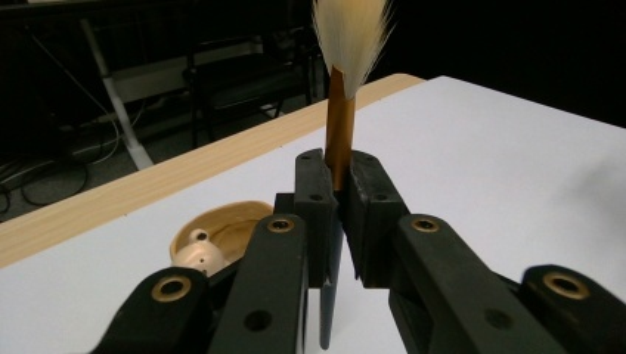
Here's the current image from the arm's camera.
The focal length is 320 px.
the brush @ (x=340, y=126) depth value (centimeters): 9.5
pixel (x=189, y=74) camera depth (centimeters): 106.4
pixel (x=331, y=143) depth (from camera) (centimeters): 9.9
